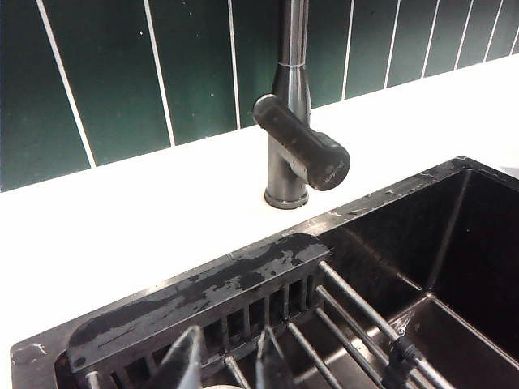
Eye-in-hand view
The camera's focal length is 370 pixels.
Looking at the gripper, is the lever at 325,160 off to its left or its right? right
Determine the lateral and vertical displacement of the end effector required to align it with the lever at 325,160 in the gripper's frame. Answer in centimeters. right: 5.4, down: 3.8
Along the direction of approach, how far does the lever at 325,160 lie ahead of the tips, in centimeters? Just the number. 20.6
